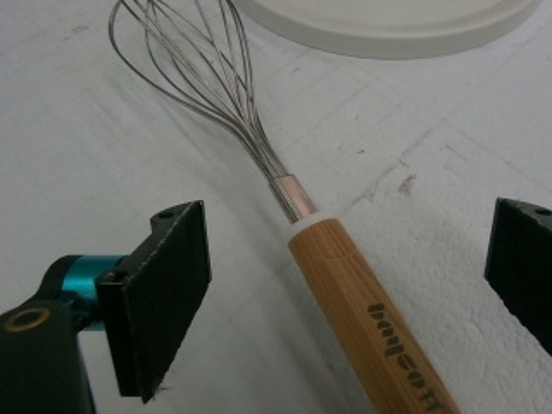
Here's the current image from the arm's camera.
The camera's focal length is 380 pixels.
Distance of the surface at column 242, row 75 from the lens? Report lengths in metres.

Roughly 0.190 metres from the viewpoint.

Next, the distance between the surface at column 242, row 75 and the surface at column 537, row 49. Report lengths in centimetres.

Roughly 15.2 centimetres.

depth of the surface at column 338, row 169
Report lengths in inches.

Looks like 6.2 inches.

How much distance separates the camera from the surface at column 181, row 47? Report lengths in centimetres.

The surface at column 181, row 47 sits about 20.4 centimetres away.

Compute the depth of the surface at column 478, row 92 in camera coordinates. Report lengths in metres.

About 0.171 metres from the camera.

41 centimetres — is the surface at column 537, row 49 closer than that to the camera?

yes

